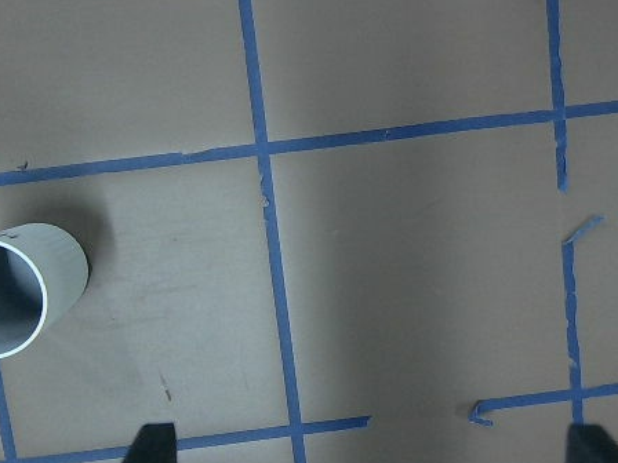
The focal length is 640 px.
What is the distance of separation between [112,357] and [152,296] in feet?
0.203

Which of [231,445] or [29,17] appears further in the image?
[231,445]

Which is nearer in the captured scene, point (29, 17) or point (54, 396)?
point (29, 17)

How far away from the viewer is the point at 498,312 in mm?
535

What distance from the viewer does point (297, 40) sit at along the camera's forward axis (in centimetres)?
49.9

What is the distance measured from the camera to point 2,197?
0.515 m

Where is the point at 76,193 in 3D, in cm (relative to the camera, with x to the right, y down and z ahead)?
(-18.6, -3.1, 51.5)

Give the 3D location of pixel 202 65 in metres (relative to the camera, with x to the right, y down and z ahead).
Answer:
(-0.084, -0.131, 0.500)

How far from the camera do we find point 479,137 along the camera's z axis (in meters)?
0.513

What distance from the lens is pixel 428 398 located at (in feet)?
1.793

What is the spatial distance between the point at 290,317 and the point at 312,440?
109 millimetres

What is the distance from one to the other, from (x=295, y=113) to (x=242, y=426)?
0.873ft

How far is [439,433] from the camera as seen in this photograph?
0.551m

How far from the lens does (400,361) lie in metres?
0.541

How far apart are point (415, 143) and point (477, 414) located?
23.6 centimetres

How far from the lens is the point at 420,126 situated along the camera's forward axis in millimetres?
511

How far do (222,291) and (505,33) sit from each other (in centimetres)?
30.8

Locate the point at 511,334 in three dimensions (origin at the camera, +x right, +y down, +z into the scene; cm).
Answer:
(17.0, 8.6, 53.9)

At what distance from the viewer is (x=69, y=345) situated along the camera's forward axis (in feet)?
1.755

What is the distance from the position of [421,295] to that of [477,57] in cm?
19.9
